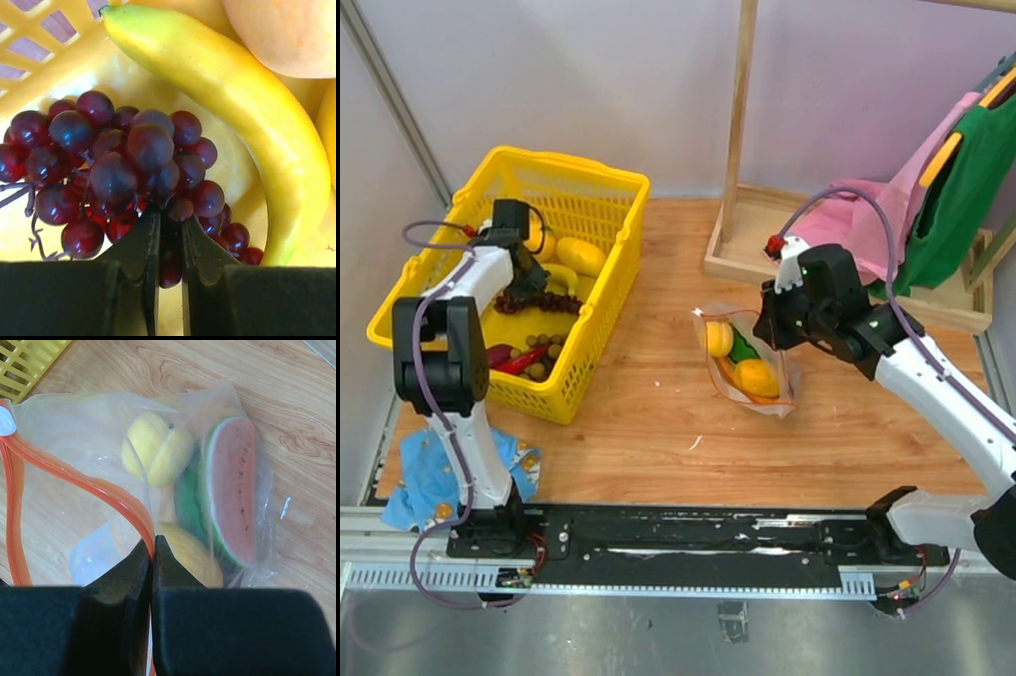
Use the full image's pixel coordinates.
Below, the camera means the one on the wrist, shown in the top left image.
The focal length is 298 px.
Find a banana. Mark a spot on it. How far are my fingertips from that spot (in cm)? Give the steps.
Where the fingertips would meet: pixel (171, 214), depth ≈ 14.9 cm
Banana: pixel (244, 114), depth ≈ 14.0 cm
Ahead = object depth - fingertip depth = 14.0 - 14.9 = -0.9 cm
Right of the fingertips ≈ 3.5 cm
Down from the fingertips ≈ -4.8 cm
Total distance = √(ahead² + right² + down²) = √((-0.9)² + 3.5² + (-4.8)²) = 6.0 cm
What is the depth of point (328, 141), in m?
0.16
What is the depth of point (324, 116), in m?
0.16
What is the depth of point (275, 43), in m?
0.12
